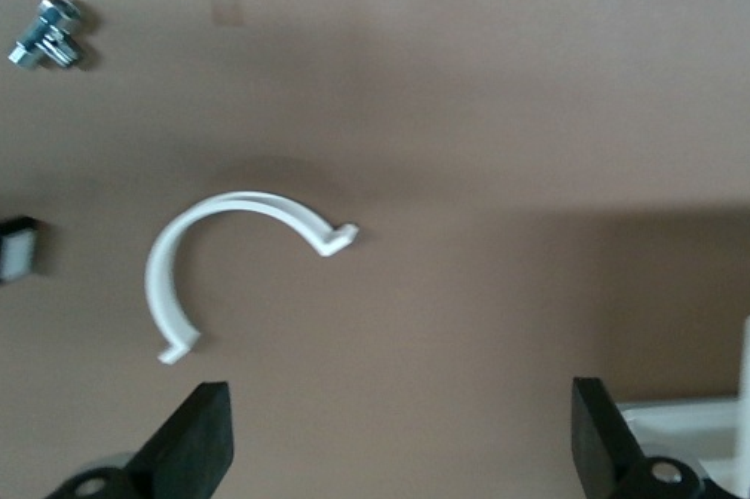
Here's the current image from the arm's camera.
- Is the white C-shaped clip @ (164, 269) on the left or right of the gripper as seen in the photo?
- Measured against the claw, the white C-shaped clip @ (164, 269) lies left.
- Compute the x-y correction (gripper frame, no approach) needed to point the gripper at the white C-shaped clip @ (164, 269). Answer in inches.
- The alignment correction needed for the white C-shaped clip @ (164, 269) in gripper coordinates is 8.5 inches to the left and 1.7 inches down.
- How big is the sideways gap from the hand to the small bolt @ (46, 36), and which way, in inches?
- The arm's lateral step to align the jaws with the small bolt @ (46, 36) is 10.8 inches to the left.
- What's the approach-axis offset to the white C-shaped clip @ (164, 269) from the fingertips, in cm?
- To be level with the white C-shaped clip @ (164, 269), the gripper must still advance 29.9 centimeters.
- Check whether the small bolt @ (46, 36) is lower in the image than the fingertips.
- No.
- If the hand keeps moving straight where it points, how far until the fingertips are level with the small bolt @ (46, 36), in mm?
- Counting only the direction the gripper points, the small bolt @ (46, 36) is ahead of the jaw tips by 259 millimeters.
